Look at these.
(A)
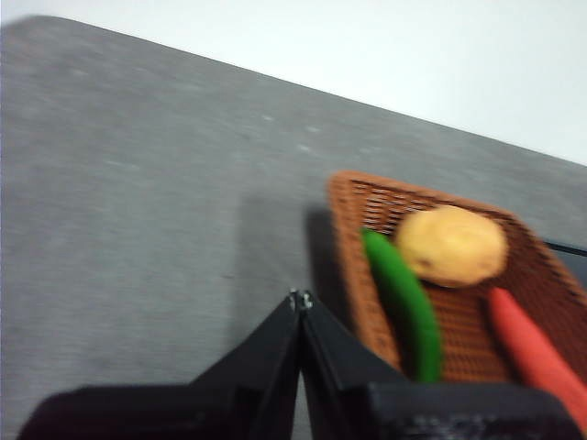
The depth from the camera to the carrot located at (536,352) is 28.0 centimetres.
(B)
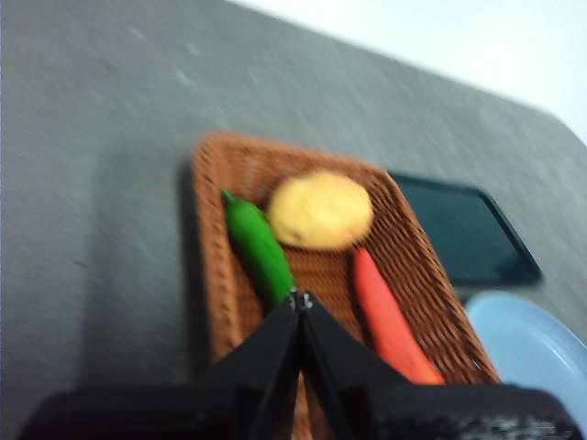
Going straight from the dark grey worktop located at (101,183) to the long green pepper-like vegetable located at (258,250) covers 14.0 centimetres.
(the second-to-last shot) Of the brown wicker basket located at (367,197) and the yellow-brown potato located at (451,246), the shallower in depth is the yellow-brown potato.
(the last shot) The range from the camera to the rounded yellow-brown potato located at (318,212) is 31.9 centimetres.
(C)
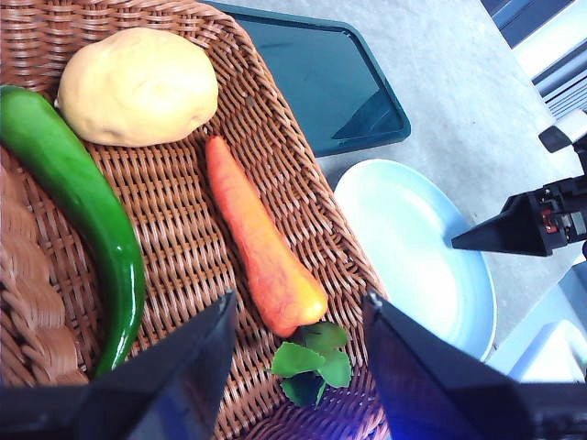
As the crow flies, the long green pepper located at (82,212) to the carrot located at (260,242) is 10.0 centimetres.
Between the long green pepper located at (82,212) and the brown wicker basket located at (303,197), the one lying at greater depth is the brown wicker basket.
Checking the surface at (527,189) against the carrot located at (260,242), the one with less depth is the carrot located at (260,242).
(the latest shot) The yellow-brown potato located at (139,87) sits 22.8 centimetres from the camera.
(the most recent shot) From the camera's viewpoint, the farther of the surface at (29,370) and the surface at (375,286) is the surface at (375,286).
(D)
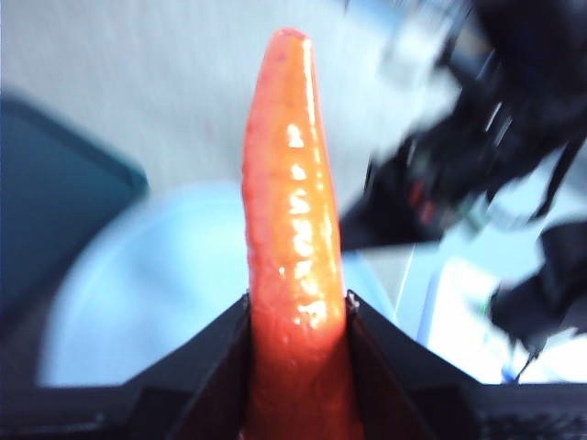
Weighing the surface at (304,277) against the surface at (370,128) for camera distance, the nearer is the surface at (304,277).
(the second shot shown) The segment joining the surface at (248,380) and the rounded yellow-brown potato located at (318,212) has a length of 24.4 centimetres.
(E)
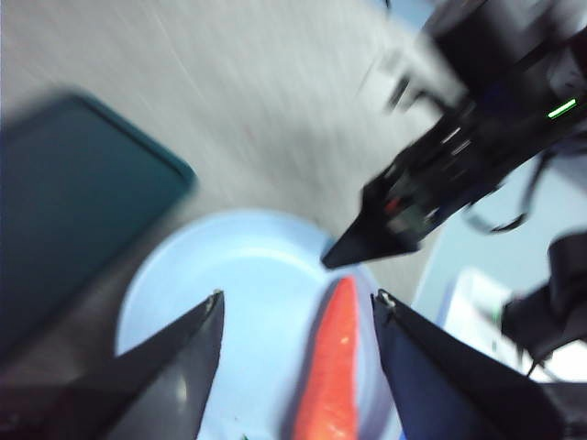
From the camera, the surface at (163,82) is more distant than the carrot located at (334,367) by 14.5 centimetres.
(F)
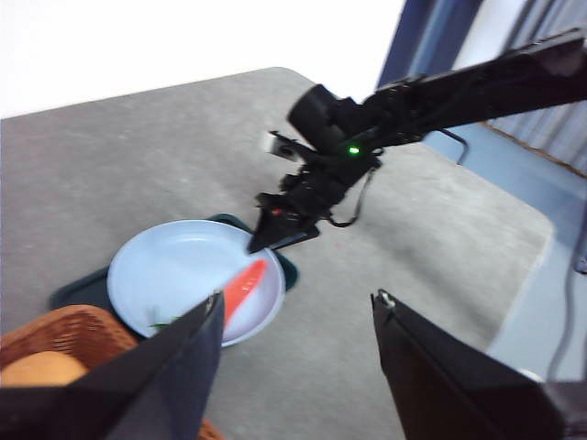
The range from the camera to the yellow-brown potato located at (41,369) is 34.2 centimetres.
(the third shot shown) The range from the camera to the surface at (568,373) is 51.1 centimetres.
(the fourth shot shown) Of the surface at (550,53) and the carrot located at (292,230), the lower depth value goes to the carrot located at (292,230).
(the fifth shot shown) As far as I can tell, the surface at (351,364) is 33.7 centimetres from the camera.
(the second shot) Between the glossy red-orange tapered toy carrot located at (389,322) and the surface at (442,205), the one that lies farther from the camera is the surface at (442,205).
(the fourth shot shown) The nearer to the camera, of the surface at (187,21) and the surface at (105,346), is the surface at (105,346).
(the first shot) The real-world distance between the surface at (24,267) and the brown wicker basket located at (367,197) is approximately 26.2 centimetres.
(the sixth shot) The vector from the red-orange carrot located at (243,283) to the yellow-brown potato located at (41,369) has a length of 24.7 centimetres.
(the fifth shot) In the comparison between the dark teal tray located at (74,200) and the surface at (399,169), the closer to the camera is the surface at (399,169).
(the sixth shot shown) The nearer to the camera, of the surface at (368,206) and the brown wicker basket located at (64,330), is the brown wicker basket located at (64,330).
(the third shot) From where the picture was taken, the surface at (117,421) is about 5.2 centimetres away.
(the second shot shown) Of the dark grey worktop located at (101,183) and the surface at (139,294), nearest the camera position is the surface at (139,294).
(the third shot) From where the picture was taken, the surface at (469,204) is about 52.0 centimetres away.
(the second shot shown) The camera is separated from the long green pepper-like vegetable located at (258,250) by 30.1 centimetres.
